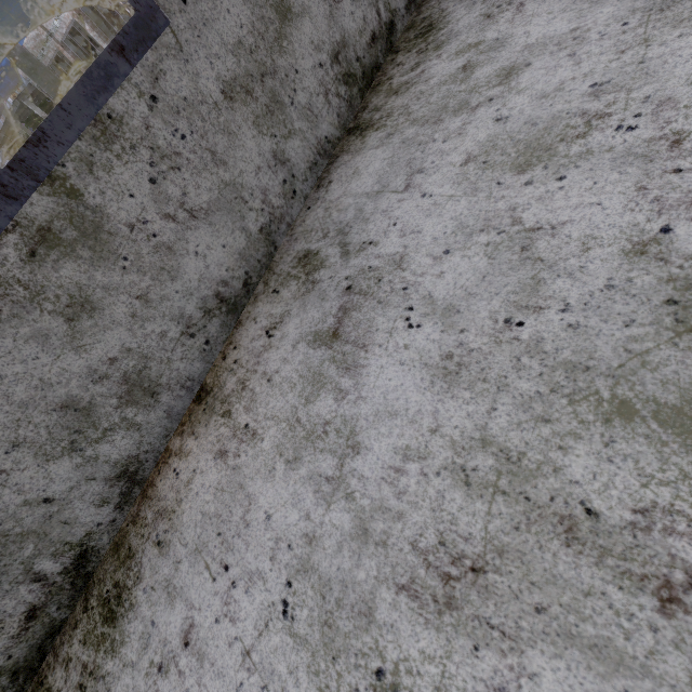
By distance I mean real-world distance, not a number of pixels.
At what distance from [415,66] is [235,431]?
78.9 inches

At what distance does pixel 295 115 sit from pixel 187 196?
70cm

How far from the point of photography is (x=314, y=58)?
167cm

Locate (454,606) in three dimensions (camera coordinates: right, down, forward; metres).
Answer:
(0.22, 0.53, 0.70)

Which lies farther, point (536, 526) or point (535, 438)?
point (535, 438)

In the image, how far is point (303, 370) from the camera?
1240 mm

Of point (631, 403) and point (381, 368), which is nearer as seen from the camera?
point (631, 403)

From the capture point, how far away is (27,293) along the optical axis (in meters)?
1.07

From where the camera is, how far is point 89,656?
1174mm

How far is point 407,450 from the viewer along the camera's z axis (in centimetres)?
90

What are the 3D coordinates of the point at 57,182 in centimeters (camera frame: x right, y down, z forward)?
(-89, -51, 107)

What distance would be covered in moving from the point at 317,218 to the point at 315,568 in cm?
140

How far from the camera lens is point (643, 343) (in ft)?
2.39

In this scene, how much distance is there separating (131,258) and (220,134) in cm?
62

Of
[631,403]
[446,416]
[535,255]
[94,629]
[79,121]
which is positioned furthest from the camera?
[94,629]

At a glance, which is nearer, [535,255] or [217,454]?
[535,255]

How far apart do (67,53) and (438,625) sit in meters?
33.3

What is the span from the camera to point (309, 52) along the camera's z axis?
1.65m

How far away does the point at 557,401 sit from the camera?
77cm

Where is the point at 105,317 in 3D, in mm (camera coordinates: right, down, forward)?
(-856, -102, 1230)

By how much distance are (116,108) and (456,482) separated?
1541 mm

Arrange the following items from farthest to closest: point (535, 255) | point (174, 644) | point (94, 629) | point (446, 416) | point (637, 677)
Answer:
point (94, 629) > point (174, 644) > point (535, 255) > point (446, 416) > point (637, 677)

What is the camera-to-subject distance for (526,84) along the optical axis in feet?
4.22
